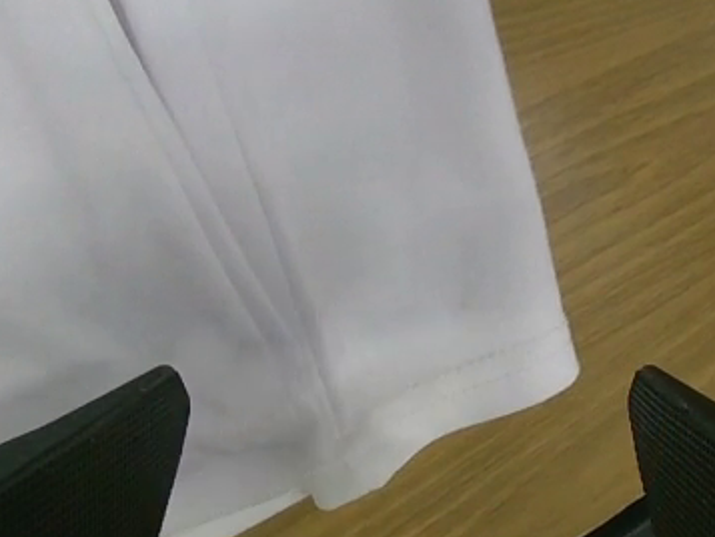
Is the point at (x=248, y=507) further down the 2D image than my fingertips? Yes.
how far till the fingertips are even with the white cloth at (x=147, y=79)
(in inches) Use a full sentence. The remaining forward travel before the fingers are even with the white cloth at (x=147, y=79) is 2.5 in.
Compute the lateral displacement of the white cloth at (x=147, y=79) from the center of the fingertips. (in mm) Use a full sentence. The horizontal offset in the image from the tool tip to the white cloth at (x=147, y=79) is 56 mm left.
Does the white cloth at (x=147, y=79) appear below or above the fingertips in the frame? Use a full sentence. The white cloth at (x=147, y=79) appears above the fingertips in the frame.
